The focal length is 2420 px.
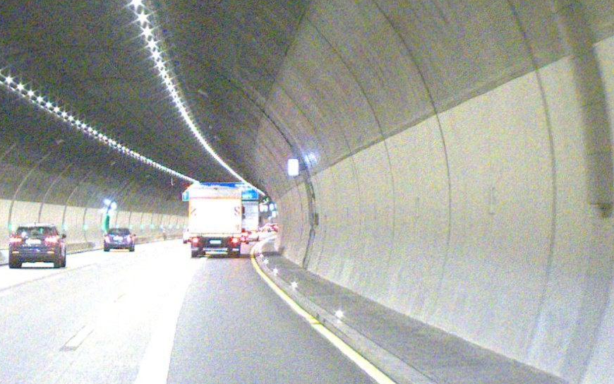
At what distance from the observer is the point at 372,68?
4427 centimetres

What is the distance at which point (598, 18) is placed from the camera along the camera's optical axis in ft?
69.4

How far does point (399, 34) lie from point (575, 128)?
41.2ft

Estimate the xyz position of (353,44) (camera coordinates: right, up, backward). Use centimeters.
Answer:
(85, 265, -4399)

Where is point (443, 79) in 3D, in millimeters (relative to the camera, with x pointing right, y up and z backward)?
(1933, 1590, -34534)

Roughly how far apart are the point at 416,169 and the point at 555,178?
17614 millimetres

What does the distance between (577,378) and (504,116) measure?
8.13m

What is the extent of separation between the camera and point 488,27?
28028 millimetres

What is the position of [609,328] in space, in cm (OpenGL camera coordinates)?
(266, -119, -2138)

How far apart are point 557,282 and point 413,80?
1362 cm

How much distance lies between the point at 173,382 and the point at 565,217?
15.4 feet

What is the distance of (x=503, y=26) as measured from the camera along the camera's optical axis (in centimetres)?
2695

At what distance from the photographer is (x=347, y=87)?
169ft

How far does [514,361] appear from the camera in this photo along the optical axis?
81.2ft

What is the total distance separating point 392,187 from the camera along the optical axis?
164ft

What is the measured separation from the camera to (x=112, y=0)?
71797 millimetres

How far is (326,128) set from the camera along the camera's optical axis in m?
67.9

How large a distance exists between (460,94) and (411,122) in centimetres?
854
